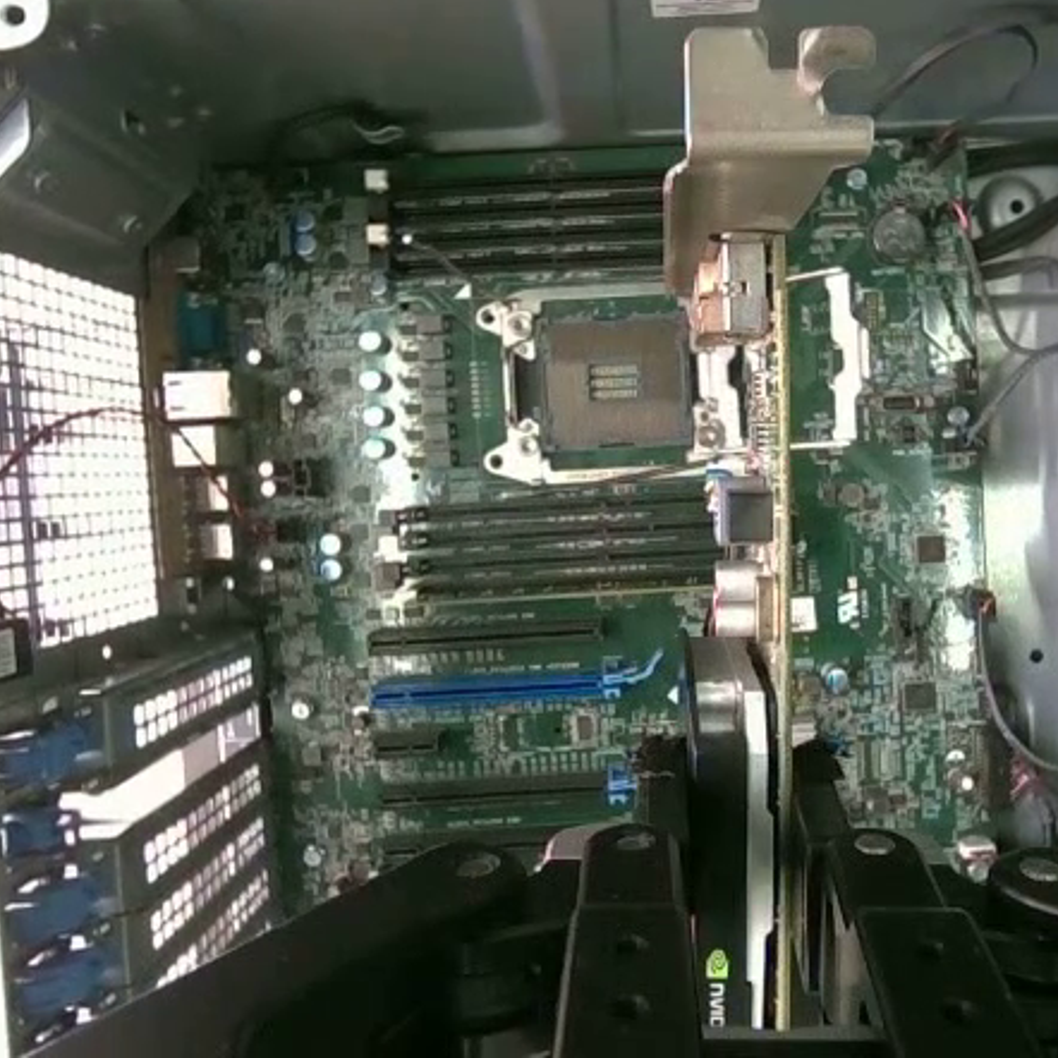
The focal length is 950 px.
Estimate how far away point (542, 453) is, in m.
0.365
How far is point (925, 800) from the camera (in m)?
0.375
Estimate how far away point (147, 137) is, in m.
0.284
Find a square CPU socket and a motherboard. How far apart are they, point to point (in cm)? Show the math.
Square CPU socket: at (613, 377), depth ≈ 36.5 cm
Motherboard: at (518, 484), depth ≈ 36.6 cm
Gap in the image plane ≈ 5.6 cm
Depth gap = 36.6 − 36.5 = 0.1 cm
Straight-line distance = √(gap in the image plane² + depth gap²) = √(5.6² + 0.1²) = 5.6 cm
